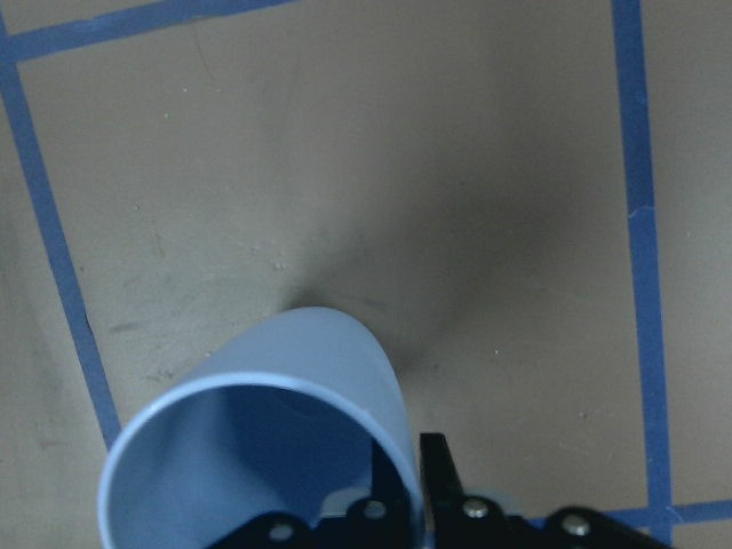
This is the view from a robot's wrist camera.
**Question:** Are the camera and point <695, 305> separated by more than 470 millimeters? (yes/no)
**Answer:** No.

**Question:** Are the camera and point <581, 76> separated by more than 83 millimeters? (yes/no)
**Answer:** Yes.

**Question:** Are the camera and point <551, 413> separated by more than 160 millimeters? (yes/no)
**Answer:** Yes.

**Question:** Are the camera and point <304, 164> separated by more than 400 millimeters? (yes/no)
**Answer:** No.

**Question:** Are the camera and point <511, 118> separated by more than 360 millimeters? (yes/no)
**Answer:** No.

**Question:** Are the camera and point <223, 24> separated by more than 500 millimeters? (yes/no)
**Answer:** No.

